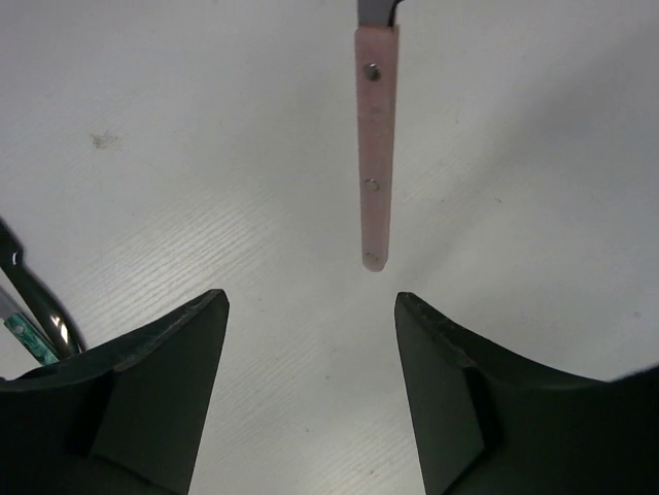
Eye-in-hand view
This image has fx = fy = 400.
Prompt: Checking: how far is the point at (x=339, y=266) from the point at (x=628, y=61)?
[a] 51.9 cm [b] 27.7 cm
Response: b

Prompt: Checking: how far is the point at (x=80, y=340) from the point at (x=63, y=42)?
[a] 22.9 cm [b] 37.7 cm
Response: a

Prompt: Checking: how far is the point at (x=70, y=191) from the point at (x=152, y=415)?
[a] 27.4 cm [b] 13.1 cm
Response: a

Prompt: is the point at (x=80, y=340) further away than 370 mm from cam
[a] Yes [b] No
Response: b

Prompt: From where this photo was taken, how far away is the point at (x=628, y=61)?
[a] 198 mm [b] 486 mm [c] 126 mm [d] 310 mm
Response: d

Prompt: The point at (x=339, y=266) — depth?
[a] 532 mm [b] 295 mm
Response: b

